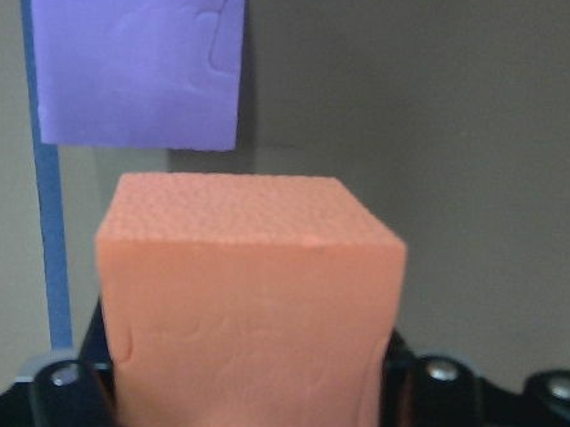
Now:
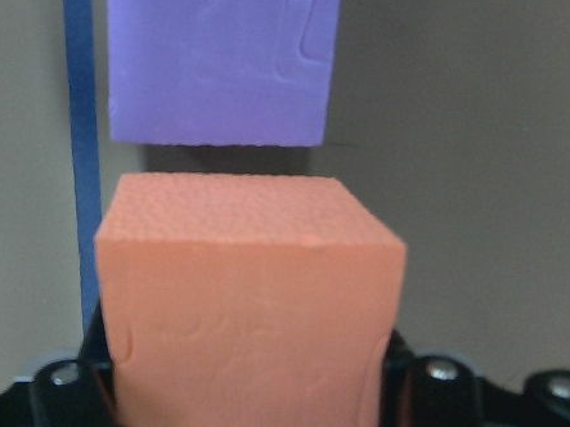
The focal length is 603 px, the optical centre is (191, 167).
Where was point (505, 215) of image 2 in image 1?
[443, 215]
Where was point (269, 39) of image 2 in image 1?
[180, 52]
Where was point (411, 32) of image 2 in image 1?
[347, 40]
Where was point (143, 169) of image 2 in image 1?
[98, 166]
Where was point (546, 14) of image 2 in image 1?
[479, 23]
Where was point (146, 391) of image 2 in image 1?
on the gripper
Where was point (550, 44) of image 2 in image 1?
[483, 51]
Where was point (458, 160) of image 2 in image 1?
[396, 161]
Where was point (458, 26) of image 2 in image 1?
[393, 34]
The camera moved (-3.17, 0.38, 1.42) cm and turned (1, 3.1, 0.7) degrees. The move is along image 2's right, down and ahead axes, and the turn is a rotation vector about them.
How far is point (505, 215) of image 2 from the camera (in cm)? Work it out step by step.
Same point in image 1: (443, 215)
Lens distortion: small
With the camera's turn undone = (443, 215) rotated by (-1, -3.1, -0.7) degrees = (406, 222)
Shift in x = 406 − 505 = -99 px
Pixels from centre = 406 − 191 = 215 px
Depth = (focal length × move right − pixels from centre × move ahead) / shift = (603 × (-3.17) − 215 × 1.42) / (-99) = (-1911.51 − 305.3) / (-99) = -2216.81 / (-99) = 22.4 cm
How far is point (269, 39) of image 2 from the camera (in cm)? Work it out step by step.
Same point in image 1: (180, 52)
Lens distortion: small
With the camera's turn undone = (180, 52) rotated by (-1, -3.1, -0.7) degrees = (146, 63)
Shift in x = 146 − 269 = -123 px
Pixels from centre = 146 − 191 = -45 px
Depth = (focal length × move right − pixels from centre × move ahead) / shift = (603 × (-3.17) − (-45) × 1.42) / (-123) = (-1911.51 − (-63.9)) / (-123) = -1847.61 / (-123) = 15.0 cm
